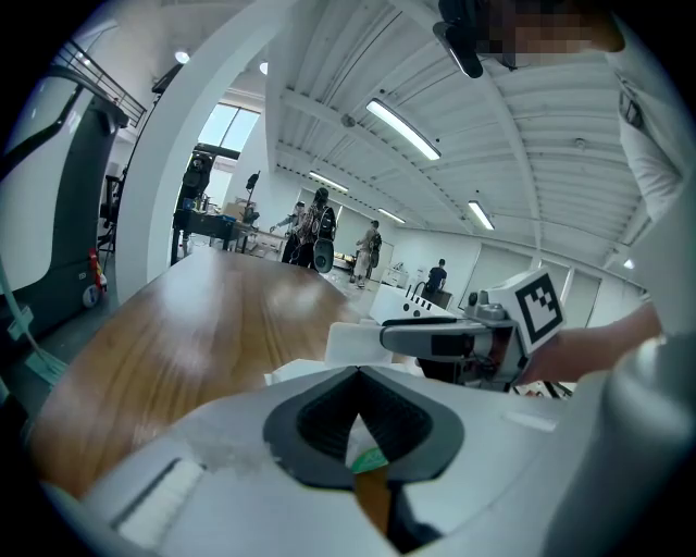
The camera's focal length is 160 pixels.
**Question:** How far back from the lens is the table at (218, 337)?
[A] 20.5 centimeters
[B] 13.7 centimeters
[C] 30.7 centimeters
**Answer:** A

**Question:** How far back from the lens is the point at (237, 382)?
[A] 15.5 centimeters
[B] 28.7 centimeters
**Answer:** A

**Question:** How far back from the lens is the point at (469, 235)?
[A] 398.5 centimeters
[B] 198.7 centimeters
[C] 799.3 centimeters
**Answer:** A

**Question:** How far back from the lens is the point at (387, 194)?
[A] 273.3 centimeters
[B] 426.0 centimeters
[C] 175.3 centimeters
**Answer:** B

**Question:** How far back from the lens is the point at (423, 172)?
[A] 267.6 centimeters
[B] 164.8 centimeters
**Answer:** A

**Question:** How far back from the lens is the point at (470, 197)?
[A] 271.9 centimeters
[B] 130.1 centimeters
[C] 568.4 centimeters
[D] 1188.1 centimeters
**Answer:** A

